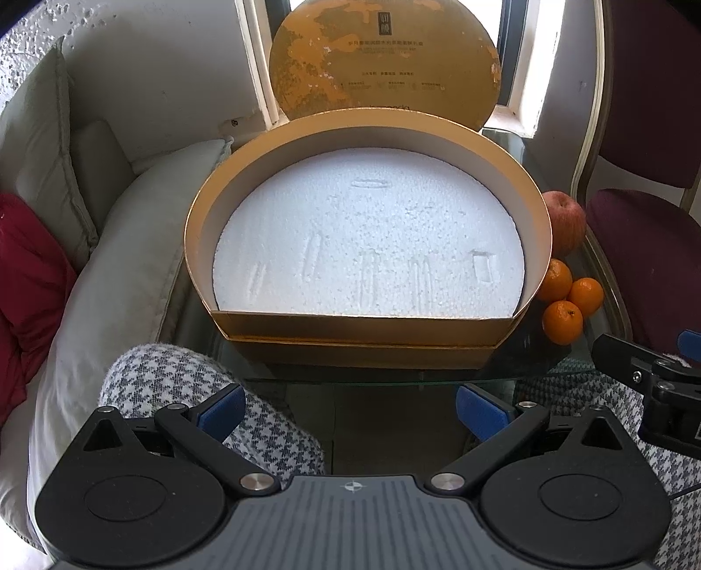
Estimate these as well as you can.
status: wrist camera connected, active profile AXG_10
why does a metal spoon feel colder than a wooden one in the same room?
metal conducts heat away from your hand faster than wood does.
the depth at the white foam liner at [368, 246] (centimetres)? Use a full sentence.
From where the picture was taken, the white foam liner at [368, 246] is about 33.5 centimeters away.
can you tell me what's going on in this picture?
a gripper is in front of an open gold box with white foam inside, sitting on a glass table with some fruit next to it, between a pale sofa and a dark red chair.
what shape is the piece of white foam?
it's mostly rounded, with a flat edge along the front.
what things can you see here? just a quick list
gold box and lid, white foam, apple, oranges, sofa, cushion, chair, red cloth, gripper
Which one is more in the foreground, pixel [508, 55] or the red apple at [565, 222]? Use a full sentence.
Of pixel [508, 55] and the red apple at [565, 222], the shallower in depth is the red apple at [565, 222].
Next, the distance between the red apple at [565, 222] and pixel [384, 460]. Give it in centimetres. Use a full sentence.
distance from the red apple at [565, 222] to pixel [384, 460] is roughly 51.8 centimeters
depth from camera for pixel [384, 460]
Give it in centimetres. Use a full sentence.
Seen from the camera, pixel [384, 460] lies at a depth of 58.6 centimeters.
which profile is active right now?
the active profile is AXG_10.
